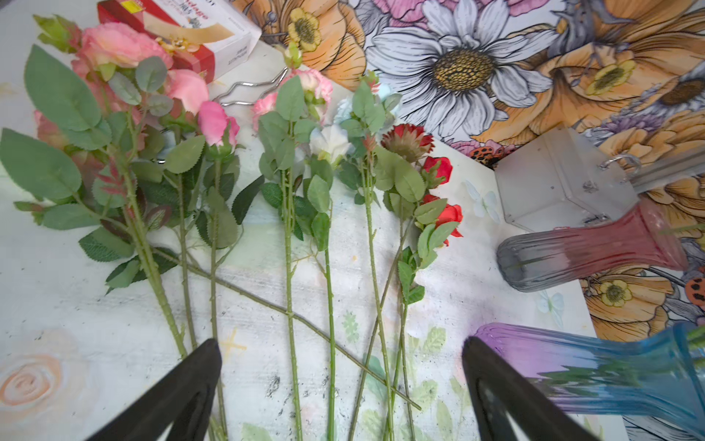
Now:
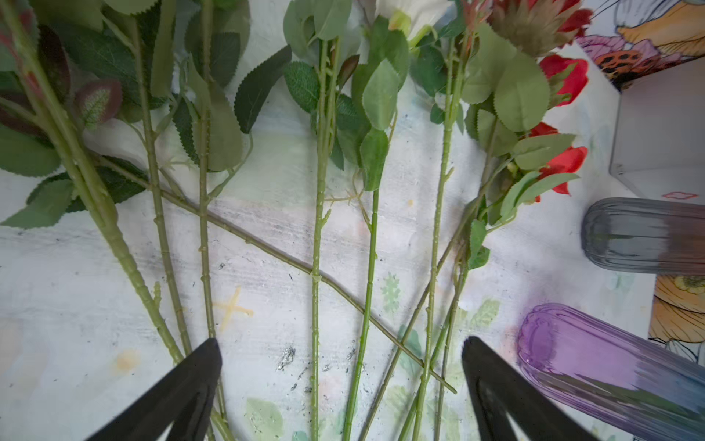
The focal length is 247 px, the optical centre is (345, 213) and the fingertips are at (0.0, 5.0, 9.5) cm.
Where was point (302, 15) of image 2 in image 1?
[269, 159]
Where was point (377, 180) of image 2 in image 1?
[326, 243]
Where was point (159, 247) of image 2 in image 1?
[183, 303]
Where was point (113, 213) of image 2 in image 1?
[160, 278]
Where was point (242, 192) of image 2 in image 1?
[237, 262]
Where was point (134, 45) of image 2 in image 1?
[179, 187]
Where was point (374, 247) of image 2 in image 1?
[330, 290]
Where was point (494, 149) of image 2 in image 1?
[403, 215]
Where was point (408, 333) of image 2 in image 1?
[369, 358]
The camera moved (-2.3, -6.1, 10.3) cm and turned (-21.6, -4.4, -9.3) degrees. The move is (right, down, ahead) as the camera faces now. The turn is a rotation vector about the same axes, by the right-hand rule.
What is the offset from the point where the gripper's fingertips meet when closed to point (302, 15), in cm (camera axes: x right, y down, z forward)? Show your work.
Match in image 1: (269, 159)
Lens distortion: small, but non-square pixels can throw off triangulation
Depth ≈ 19.1 cm
Right of the camera ≈ -3.3 cm
Down from the camera ≈ -14.3 cm
Offset = (right, down, depth) - fingertips = (-3.3, -14.3, 19.1) - (0.0, 5.0, 9.5) = (-3.3, -19.3, 9.6) cm
Between the fingers? no
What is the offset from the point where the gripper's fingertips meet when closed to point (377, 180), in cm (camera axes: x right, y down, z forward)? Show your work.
Match in image 1: (326, 243)
Lens distortion: small, but non-square pixels can throw off triangulation
Depth ≈ 21.2 cm
Right of the camera = (x - centre x) · depth / focal length = (377 - 345) · 21.2 / 247 = 2.7 cm
Down from the camera = (y - centre y) · depth / focal length = (180 - 213) · 21.2 / 247 = -2.8 cm
Offset = (right, down, depth) - fingertips = (2.7, -2.8, 21.2) - (0.0, 5.0, 9.5) = (2.7, -7.8, 11.7) cm
Between the fingers? no
